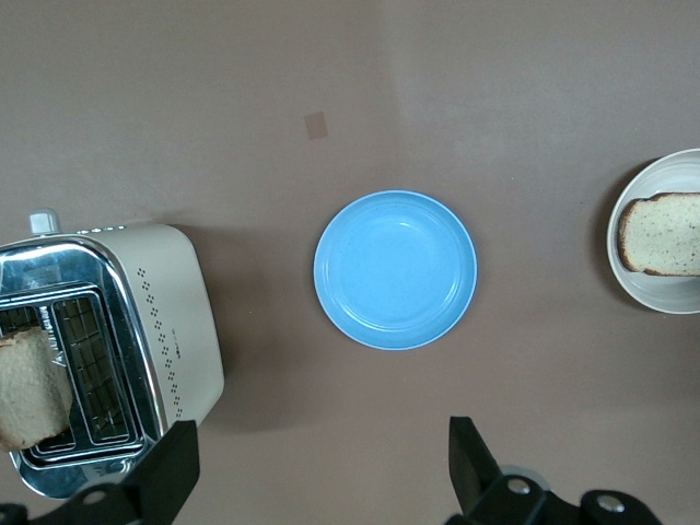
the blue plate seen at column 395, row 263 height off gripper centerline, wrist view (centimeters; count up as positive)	+3.5
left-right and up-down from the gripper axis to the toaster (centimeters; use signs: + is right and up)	[-19.6, +1.7]
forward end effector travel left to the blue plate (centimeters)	37.2
